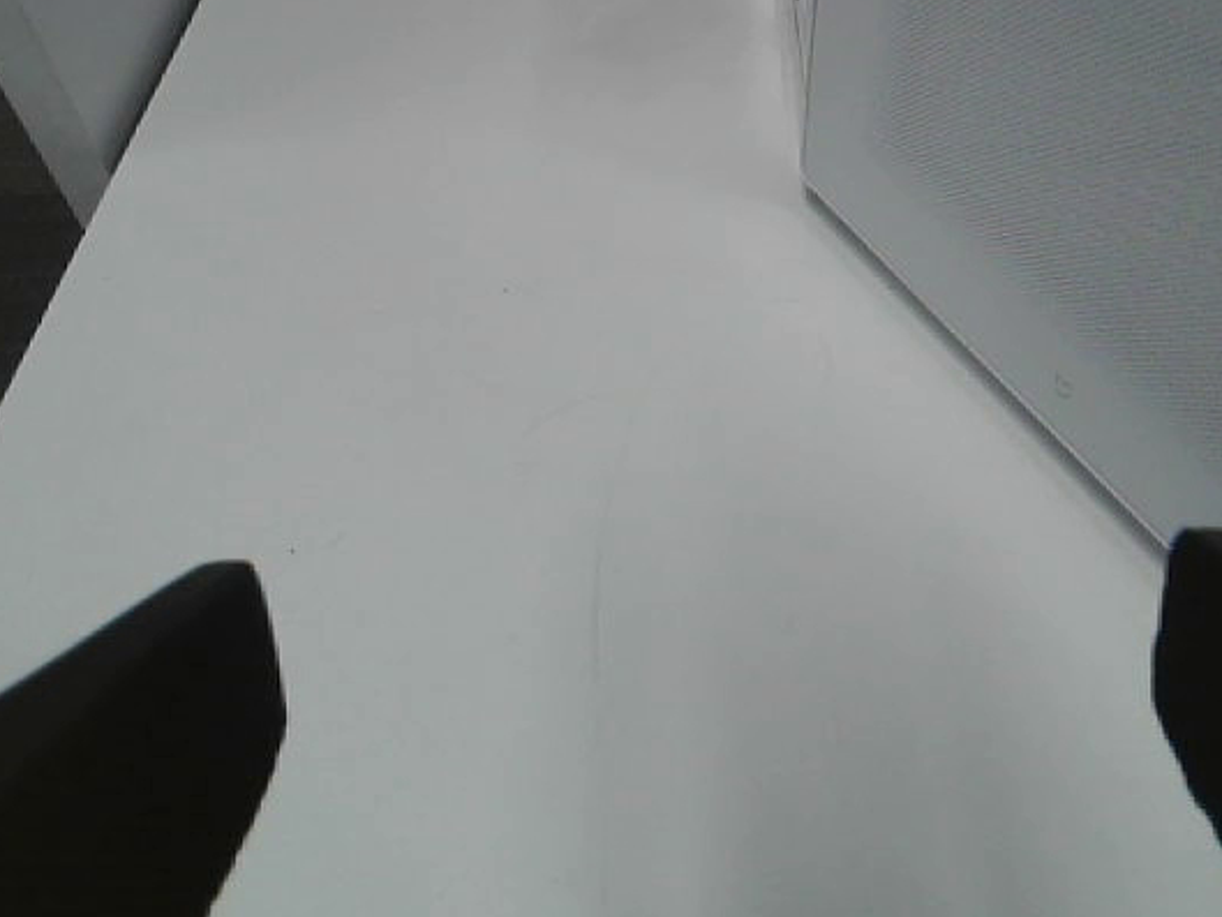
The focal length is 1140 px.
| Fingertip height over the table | 24.9 cm |
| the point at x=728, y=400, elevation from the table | 0.0 cm |
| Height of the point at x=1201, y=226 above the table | 13.5 cm |
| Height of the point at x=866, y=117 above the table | 7.3 cm |
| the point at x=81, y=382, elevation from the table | 0.0 cm |
